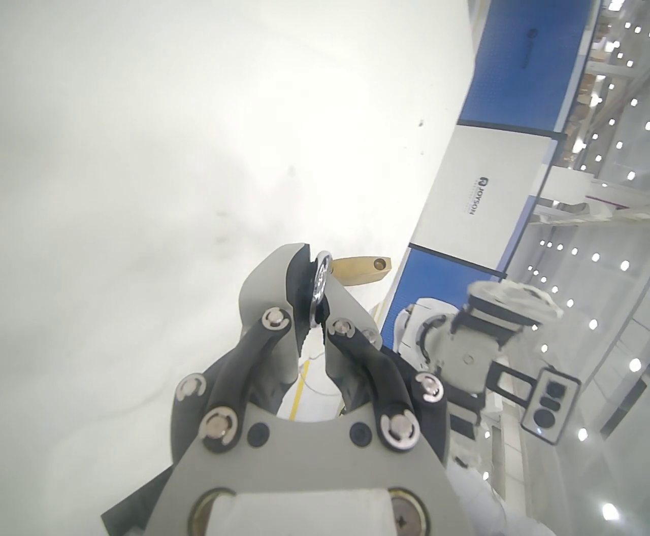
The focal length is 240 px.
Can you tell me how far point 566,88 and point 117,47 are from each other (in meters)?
3.287

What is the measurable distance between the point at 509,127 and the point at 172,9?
3.111 meters

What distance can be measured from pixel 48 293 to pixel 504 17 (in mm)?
3631

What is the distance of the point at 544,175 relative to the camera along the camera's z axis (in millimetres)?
2107

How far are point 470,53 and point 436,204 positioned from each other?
252.5cm

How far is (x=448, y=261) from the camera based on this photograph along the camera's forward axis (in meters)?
2.724

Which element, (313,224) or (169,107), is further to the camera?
(313,224)

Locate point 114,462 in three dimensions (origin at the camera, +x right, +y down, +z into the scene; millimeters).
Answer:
(-144, 139, 159)

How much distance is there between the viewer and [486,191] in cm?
240.1

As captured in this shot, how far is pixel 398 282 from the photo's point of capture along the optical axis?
3120 mm

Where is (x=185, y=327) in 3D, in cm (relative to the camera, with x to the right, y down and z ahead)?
(-8.8, 4.0, 16.4)

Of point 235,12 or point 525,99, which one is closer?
point 235,12

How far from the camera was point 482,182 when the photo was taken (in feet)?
7.908

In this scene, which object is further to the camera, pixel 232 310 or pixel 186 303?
pixel 232 310

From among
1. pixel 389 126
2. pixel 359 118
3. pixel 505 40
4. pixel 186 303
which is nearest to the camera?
pixel 186 303

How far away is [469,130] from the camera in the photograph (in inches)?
94.69

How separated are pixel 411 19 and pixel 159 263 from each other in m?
0.331

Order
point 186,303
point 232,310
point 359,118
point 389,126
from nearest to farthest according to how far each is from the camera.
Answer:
1. point 186,303
2. point 232,310
3. point 359,118
4. point 389,126

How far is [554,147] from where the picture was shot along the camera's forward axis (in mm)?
2027

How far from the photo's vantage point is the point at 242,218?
0.166m

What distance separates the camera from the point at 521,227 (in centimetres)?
227.1

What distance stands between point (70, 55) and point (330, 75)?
6.26 inches

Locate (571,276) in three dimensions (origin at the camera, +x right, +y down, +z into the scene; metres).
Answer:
(6.470, 0.220, 5.730)
